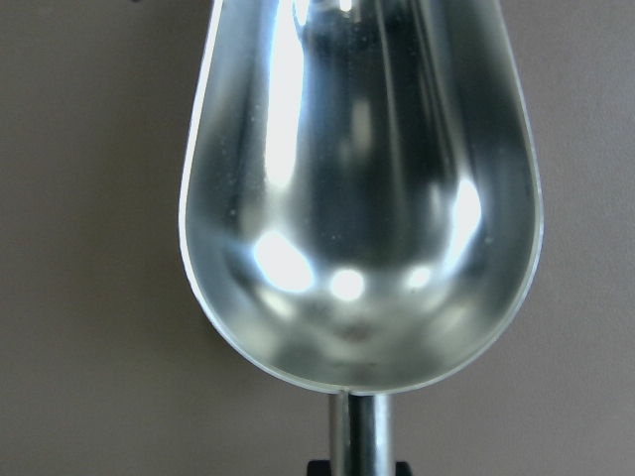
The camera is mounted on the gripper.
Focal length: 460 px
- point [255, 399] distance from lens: 17.5 cm
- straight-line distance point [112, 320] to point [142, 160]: 6.2 cm
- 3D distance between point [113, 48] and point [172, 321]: 10.1 cm
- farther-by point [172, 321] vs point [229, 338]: 4.3 cm
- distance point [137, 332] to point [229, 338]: 6.3 cm
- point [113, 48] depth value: 16.2 cm
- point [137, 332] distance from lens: 17.4 cm
